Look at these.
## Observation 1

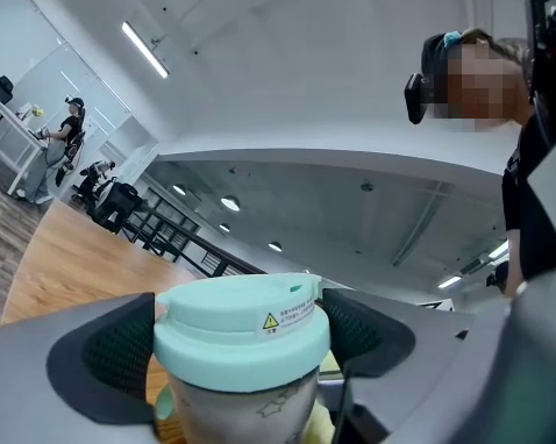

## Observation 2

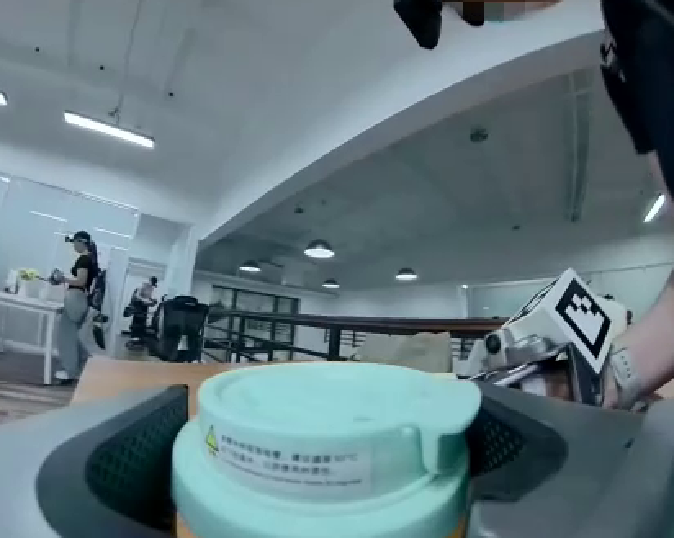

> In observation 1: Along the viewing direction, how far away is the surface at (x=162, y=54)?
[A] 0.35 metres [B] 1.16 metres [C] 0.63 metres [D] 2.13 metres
D
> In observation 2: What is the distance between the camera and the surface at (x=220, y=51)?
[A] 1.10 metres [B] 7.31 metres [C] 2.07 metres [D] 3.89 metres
C
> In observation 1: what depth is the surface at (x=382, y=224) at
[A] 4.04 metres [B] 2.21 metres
A
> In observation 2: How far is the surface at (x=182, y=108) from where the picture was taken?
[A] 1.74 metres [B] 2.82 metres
B
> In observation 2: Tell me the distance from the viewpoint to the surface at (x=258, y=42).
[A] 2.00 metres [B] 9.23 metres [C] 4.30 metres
A
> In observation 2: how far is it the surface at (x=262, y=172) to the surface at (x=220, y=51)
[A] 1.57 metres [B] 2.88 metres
A
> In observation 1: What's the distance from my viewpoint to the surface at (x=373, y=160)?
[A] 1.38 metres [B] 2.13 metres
A
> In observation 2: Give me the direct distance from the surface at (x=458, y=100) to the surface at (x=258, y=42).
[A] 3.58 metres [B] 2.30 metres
B
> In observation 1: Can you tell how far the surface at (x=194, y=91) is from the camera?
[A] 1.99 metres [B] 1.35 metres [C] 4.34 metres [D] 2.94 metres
D
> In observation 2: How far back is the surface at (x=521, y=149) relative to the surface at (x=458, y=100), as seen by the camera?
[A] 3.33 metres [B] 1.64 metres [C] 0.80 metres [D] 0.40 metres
B
